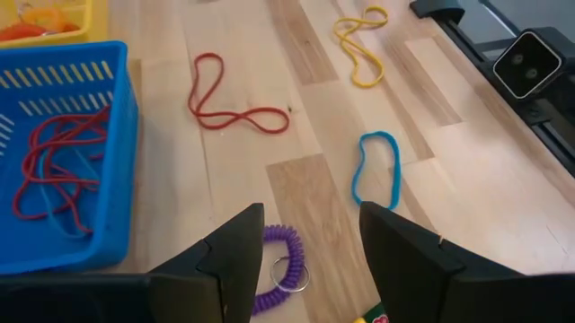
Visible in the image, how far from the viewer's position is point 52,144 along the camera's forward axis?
21.1cm

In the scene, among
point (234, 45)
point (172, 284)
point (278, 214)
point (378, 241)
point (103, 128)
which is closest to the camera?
point (172, 284)

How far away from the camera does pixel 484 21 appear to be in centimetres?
176.4

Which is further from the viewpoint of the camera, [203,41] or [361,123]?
[203,41]

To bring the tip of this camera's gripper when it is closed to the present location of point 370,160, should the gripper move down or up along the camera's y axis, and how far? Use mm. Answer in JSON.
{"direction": "up", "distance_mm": 22}

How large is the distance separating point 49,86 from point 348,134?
229 millimetres

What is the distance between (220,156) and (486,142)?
21.9cm

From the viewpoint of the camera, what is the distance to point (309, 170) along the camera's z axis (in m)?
0.22

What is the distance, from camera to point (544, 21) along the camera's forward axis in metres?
1.78

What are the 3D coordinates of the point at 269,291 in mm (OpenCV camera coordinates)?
(-12, 77, 176)

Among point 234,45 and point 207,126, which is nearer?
point 207,126

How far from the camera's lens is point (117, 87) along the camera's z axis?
7.10 inches

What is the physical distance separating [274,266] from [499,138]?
0.706 ft

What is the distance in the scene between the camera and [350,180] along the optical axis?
21.8cm

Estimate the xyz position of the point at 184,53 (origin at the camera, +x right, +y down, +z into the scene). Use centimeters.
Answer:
(-10.2, -10.8, 28.3)

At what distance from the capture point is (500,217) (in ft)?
0.68

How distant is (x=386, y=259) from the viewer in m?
0.08

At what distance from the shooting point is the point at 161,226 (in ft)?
0.64

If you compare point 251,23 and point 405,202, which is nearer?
point 405,202

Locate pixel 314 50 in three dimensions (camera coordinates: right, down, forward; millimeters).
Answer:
(26, -115, 292)

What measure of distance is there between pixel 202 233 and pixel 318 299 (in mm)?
85

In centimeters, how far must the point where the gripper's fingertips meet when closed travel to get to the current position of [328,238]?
9.2

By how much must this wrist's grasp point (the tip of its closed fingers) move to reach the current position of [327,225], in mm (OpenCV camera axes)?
(16, 23, 89)

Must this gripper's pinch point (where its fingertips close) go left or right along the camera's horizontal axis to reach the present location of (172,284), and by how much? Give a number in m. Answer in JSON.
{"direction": "left", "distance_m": 0.026}

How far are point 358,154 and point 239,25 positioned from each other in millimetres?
193

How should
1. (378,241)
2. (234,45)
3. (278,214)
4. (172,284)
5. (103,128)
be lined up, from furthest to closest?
1. (234,45)
2. (103,128)
3. (278,214)
4. (378,241)
5. (172,284)

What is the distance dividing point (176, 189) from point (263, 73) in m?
0.14
